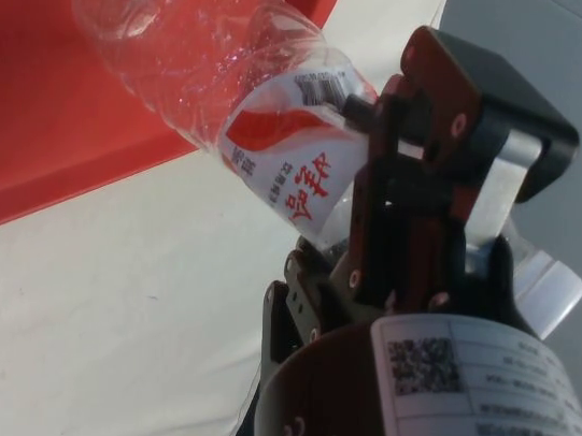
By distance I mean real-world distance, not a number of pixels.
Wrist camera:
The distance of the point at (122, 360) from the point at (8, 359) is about 14.5 cm.
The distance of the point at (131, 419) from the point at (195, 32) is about 53.9 cm.
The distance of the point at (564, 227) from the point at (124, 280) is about 87.8 cm.
